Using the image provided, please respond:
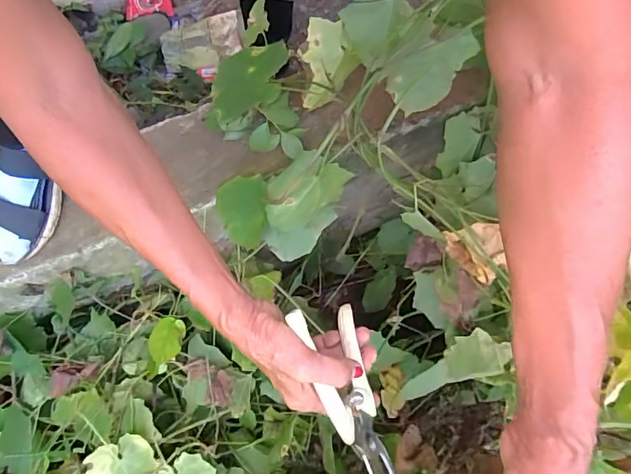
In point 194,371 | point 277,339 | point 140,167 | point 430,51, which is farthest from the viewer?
point 194,371

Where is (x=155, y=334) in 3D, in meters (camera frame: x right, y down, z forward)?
(-0.229, 0.138, 0.631)

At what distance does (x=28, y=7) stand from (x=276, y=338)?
0.846 ft

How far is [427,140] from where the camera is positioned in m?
0.74

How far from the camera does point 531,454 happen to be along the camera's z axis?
0.846 ft

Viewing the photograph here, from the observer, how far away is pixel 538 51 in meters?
0.23

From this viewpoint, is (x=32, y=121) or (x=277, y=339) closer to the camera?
(x=32, y=121)

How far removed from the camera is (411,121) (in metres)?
0.71

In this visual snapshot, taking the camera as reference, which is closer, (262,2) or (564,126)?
(564,126)

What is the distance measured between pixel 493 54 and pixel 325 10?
97.4cm

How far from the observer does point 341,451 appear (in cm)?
71.1

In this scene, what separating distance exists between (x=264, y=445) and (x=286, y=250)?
0.28m

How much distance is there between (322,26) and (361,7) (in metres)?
0.05

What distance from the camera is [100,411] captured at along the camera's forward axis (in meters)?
0.64

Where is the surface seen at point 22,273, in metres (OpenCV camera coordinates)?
(-0.383, 0.048, 0.560)

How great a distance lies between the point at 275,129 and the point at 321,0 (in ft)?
2.05

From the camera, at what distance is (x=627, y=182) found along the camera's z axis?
0.742 ft

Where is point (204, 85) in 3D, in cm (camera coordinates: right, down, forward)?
(-25.3, -34.5, 99.8)

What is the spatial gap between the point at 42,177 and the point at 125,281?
0.24 meters

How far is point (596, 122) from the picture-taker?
0.22 m

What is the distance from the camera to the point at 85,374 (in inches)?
25.48

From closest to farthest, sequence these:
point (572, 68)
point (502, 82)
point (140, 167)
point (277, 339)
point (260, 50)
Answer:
point (572, 68) → point (502, 82) → point (140, 167) → point (277, 339) → point (260, 50)
